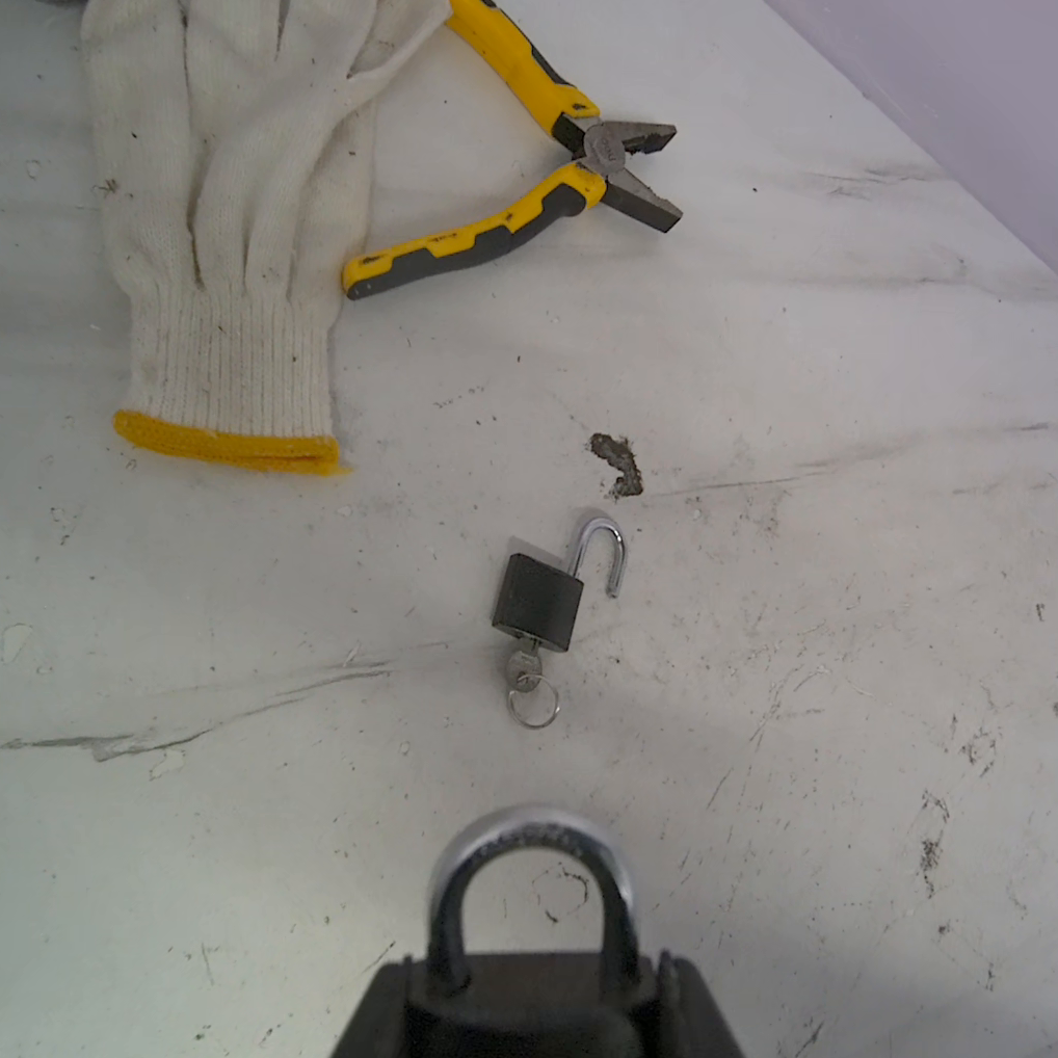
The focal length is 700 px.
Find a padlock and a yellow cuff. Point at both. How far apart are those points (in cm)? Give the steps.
Padlock: pixel (531, 1030), depth: about 7.9 cm
Yellow cuff: pixel (302, 454), depth: about 24.5 cm
Offset in the image plane: about 12.4 cm
Depth offset = 24.5 - 7.9 = 16.6 cm
Distance = sqrt(offset in the image plane^2 + depth offset^2) = sqrt(12.4^2 + 16.6^2) = 20.7 cm
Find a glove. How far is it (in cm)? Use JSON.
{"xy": [234, 90], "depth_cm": 24.5}
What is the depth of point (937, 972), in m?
0.358
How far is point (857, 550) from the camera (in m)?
0.367
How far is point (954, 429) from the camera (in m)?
0.411
